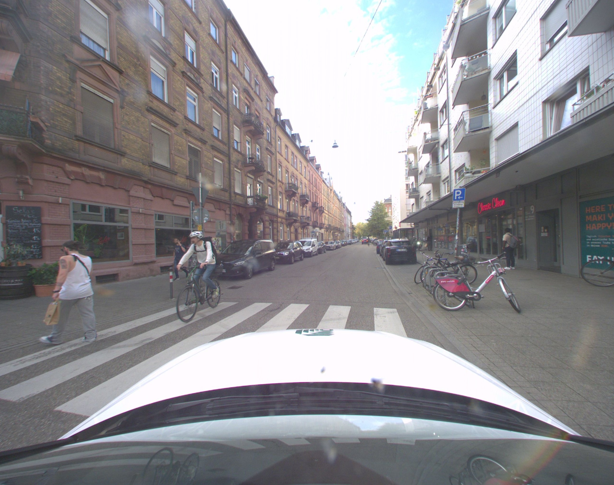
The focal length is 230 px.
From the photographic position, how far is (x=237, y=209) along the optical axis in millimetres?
18350

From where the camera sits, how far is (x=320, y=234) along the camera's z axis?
49.8 m

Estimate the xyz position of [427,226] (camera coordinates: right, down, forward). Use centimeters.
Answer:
(1311, -169, 2493)

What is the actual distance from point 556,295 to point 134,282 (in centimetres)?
1341

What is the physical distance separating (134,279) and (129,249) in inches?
50.9

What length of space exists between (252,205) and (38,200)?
14332mm

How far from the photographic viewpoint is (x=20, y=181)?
7.16 metres

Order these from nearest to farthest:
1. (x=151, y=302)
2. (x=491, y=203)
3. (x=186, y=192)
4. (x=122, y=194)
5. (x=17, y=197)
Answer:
(x=151, y=302), (x=17, y=197), (x=122, y=194), (x=491, y=203), (x=186, y=192)

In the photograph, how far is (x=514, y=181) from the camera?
29.4 feet

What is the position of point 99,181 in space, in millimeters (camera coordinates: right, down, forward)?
(-7958, -2330, 9049)

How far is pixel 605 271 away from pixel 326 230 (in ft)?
167

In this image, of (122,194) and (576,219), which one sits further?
(122,194)

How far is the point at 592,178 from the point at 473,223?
9.69 metres

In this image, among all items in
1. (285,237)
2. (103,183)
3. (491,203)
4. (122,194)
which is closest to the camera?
(103,183)

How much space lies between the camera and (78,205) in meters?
8.97

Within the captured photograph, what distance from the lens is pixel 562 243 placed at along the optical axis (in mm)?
7567

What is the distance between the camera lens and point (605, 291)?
527cm

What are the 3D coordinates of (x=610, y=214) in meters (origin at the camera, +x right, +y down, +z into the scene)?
(8.02, -0.73, 5.96)

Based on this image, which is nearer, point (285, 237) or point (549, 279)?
point (549, 279)

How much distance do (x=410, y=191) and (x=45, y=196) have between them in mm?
28326

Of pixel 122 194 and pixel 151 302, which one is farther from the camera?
pixel 122 194

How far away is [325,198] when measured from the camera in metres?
57.1

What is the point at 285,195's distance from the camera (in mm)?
29662
